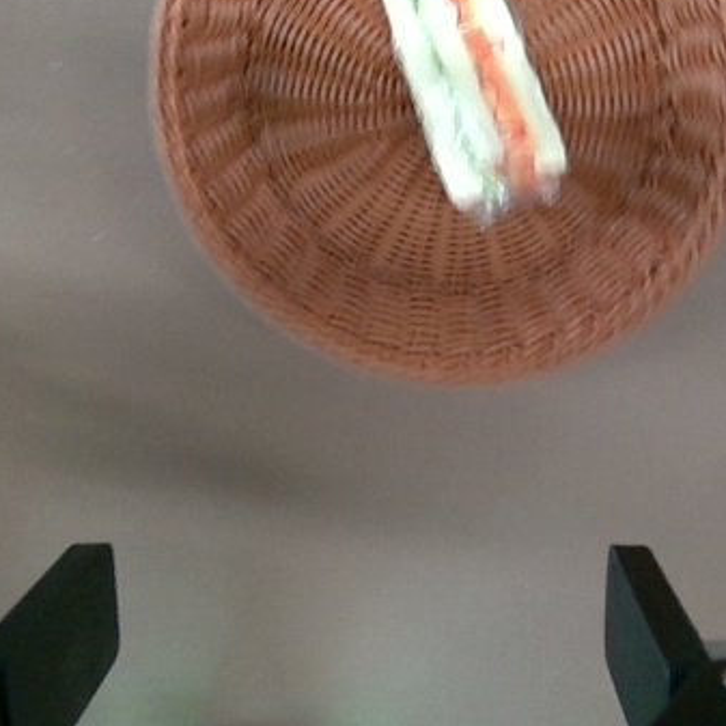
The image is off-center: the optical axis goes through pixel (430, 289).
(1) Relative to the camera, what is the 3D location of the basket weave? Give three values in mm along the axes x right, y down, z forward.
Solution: (-77, -87, 451)
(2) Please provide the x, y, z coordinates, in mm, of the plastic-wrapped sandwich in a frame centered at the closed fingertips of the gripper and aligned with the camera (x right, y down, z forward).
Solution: (36, -119, 177)
